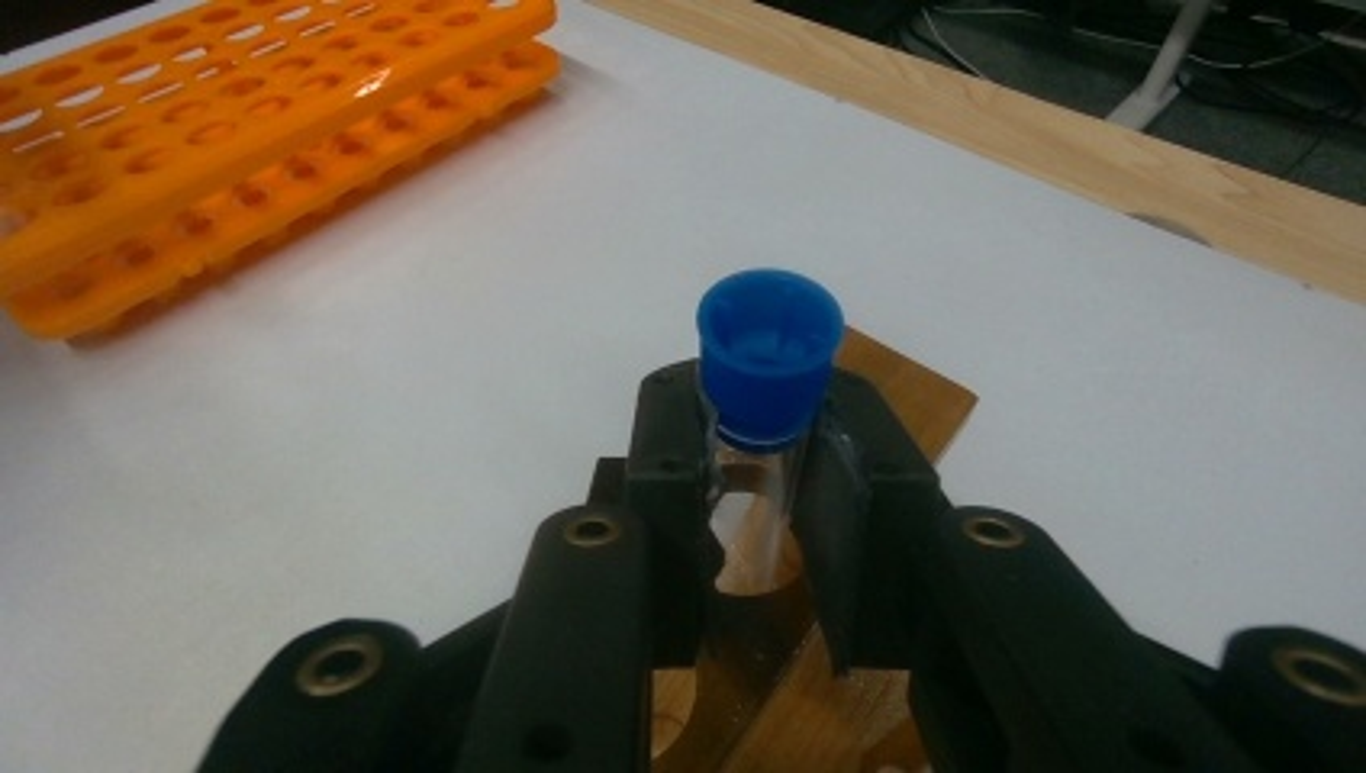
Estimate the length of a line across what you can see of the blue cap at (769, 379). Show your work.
Real span ≈ 1.9 cm
Edges: (769, 272), (769, 449)
Span in the image = 449 − 272 = 177 px
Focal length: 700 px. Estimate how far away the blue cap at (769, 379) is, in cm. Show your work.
Depth = focal length × real span ÷ span in the image = 700 × 1.9 ÷ 177 = 7.5 cm
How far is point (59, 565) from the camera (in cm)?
20.1
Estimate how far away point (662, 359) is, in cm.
24.1
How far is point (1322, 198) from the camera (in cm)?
31.3
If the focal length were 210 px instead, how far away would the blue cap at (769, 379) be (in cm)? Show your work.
Depth = focal length × real span ÷ span in the image = 210 × 1.9 ÷ 177 = 2.3 cm
